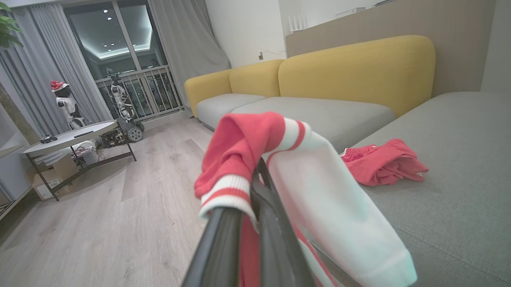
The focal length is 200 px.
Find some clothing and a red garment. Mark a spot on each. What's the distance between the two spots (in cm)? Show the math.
Clothing: at (336, 217), depth ~ 11.3 cm
Red garment: at (380, 164), depth ~ 47.0 cm
Difference across the image ~ 26.3 cm
Depth difference = 47.0 - 11.3 = 35.7 cm
Distance = sqrt(difference across the image**2 + depth difference**2) = sqrt(26.3**2 + 35.7**2) = 44.3 cm
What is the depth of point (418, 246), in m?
0.37
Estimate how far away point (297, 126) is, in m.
0.11
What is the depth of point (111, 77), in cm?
289.0
